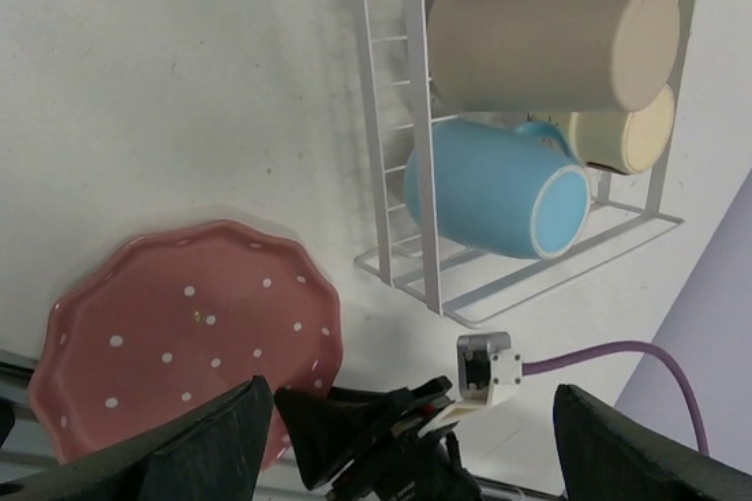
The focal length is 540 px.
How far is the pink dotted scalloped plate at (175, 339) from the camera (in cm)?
32.5
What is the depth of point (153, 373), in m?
0.337
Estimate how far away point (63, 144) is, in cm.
27.2
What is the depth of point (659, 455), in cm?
9.2
